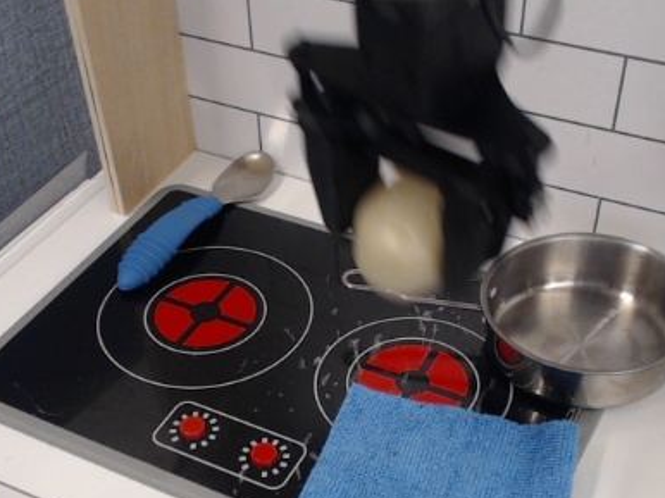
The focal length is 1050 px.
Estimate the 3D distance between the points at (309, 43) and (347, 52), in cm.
1.5
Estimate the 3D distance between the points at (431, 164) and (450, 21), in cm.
5.0
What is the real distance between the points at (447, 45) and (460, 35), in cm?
0.7
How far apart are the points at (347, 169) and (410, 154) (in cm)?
3.4
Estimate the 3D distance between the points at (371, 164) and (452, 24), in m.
0.082
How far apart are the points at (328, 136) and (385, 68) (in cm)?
4.1
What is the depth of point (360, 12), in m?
0.320
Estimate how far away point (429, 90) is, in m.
0.326
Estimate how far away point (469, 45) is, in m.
0.332
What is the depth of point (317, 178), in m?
0.381
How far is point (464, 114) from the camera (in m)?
0.333
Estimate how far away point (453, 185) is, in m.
0.339
